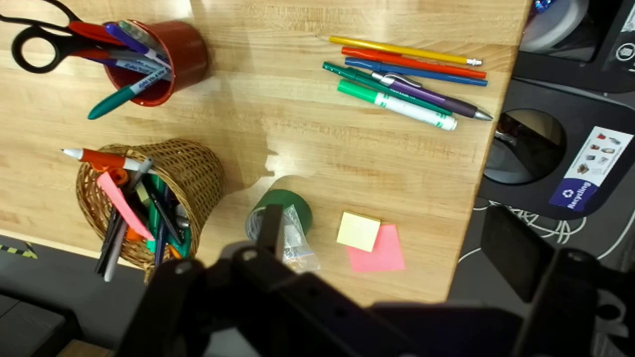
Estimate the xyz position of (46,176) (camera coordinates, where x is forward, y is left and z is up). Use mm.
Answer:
(631, 470, 4)

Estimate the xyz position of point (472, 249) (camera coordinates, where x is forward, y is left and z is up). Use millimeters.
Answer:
(1563, -664, -304)

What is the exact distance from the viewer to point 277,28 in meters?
0.410

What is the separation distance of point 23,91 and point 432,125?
600 mm

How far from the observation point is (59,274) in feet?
8.129

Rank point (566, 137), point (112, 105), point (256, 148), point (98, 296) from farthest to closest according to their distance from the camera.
point (98, 296), point (566, 137), point (256, 148), point (112, 105)

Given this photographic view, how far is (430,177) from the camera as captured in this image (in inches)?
17.49

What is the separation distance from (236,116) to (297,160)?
3.88 inches

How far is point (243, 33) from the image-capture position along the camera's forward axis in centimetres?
42.2

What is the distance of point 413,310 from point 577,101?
93.1 cm

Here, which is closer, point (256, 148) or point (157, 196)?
point (157, 196)

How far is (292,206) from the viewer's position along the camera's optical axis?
1.496 feet

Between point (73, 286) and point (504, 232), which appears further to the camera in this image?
point (73, 286)

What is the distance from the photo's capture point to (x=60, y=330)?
259.9cm

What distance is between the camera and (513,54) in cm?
36.5

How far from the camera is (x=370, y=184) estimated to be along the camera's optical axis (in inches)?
18.42

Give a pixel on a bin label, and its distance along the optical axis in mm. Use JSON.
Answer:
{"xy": [590, 168], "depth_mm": 889}

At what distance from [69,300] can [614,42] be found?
3.211 metres
